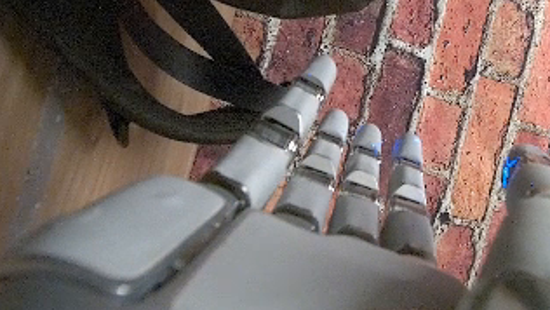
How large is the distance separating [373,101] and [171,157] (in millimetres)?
240

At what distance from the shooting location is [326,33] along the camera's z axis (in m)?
0.50

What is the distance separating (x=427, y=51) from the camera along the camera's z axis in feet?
1.57

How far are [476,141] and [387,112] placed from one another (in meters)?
0.13

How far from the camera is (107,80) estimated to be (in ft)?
0.76

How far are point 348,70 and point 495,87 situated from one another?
0.661ft

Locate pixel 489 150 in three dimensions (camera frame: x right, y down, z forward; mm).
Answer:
(291, -5, 472)

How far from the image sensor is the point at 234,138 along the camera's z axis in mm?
311

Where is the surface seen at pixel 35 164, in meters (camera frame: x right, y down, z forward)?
(-0.117, 0.004, 0.248)

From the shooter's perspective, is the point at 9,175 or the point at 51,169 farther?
the point at 51,169

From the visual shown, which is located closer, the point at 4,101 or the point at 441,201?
the point at 4,101

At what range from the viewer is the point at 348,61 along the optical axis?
1.622ft

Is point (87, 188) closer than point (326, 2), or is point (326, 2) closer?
point (326, 2)

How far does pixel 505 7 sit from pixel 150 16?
0.43 meters

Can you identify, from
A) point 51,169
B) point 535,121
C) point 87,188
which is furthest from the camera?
point 535,121

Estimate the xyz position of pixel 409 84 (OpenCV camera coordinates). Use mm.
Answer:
(177, -87, 484)

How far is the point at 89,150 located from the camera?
29.2 centimetres

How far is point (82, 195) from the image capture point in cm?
30.2

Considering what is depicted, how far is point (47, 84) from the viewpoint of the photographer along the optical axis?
238 millimetres

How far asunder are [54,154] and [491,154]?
460 mm

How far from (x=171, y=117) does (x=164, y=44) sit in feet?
0.18

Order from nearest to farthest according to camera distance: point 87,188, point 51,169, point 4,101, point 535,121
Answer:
point 4,101, point 51,169, point 87,188, point 535,121

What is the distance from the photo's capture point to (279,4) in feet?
0.70
